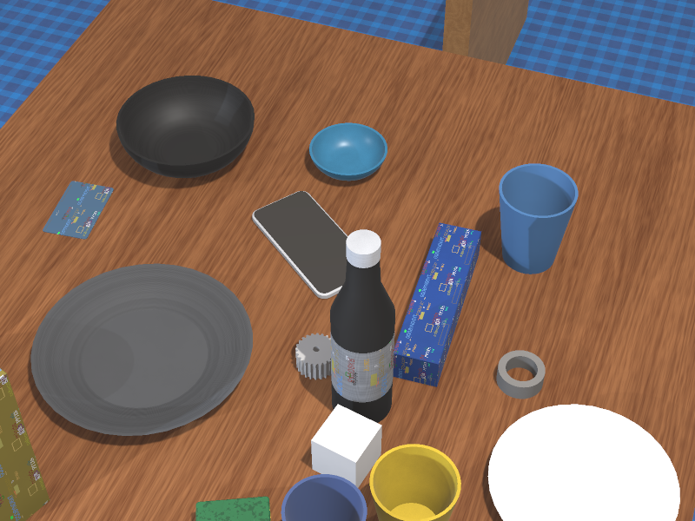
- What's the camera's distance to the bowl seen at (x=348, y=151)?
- 146.2 centimetres
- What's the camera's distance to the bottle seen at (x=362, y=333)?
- 109.0 centimetres
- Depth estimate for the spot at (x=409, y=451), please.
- 108.6 centimetres
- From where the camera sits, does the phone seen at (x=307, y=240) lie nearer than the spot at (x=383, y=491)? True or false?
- false
